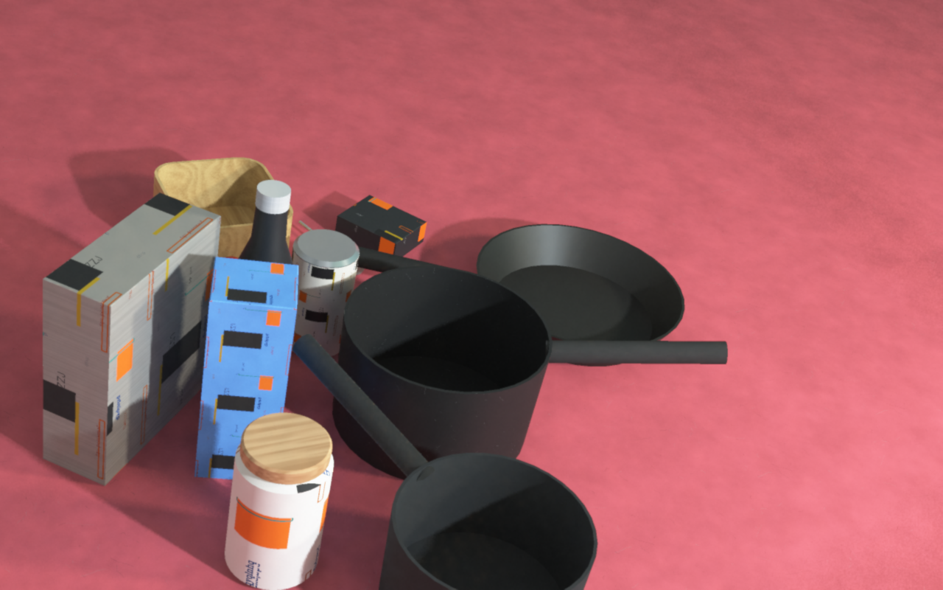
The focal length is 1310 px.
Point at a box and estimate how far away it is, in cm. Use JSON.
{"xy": [381, 226], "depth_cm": 152.4}
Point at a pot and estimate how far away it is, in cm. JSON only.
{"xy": [463, 354], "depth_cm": 137.1}
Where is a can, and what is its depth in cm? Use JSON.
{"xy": [323, 285], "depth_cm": 129.0}
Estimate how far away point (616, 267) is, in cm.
156.7
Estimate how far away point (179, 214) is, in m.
1.164
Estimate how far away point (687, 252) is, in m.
1.663
